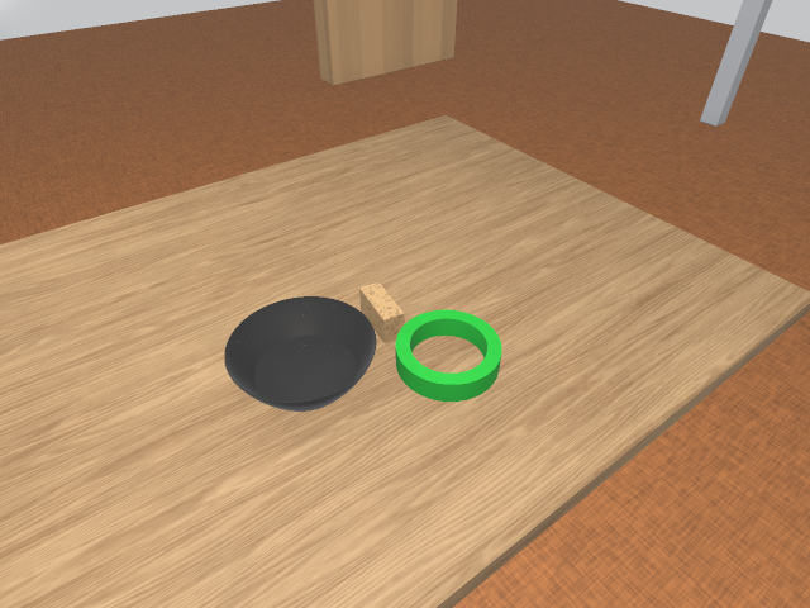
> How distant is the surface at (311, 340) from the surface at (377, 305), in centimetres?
7.6 cm.
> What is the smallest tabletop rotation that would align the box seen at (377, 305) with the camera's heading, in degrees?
28°.
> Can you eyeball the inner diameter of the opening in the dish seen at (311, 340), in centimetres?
13.7 cm.
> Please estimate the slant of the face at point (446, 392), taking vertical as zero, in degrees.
0°.
